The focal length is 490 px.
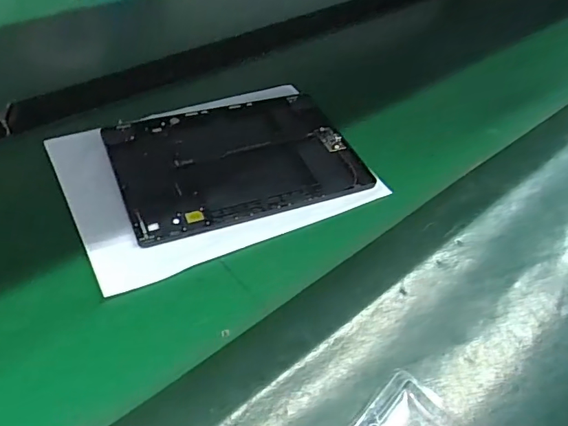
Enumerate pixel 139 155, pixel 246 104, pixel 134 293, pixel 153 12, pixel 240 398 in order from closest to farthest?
pixel 240 398
pixel 134 293
pixel 139 155
pixel 246 104
pixel 153 12

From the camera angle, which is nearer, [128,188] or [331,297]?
[331,297]

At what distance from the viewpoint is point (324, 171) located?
0.495 metres

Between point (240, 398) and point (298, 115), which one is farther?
point (298, 115)

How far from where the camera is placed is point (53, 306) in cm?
35.2

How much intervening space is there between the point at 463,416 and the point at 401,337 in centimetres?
6.5

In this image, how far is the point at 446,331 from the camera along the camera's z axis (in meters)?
0.376

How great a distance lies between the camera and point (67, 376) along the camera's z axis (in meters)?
0.325

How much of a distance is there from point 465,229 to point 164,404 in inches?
11.82

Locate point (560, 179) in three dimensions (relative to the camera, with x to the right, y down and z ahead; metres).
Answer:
(0.296, -0.036, 0.522)

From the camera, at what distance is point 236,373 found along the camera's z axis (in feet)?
1.085

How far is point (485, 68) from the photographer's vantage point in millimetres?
742

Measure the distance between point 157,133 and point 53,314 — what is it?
217 mm

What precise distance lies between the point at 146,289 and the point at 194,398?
9.6 cm

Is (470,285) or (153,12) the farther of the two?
(153,12)

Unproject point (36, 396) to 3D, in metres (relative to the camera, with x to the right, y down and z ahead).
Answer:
(-0.160, 0.119, 0.314)

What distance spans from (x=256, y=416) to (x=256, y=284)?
0.370ft

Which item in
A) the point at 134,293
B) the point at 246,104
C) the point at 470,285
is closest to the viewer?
the point at 134,293

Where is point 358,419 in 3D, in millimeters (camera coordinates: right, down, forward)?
(49, 136, 319)

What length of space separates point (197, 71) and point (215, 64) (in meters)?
0.036

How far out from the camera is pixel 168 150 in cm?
48.4

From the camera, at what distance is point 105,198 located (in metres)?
0.428

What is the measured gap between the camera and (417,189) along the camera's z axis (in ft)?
1.605
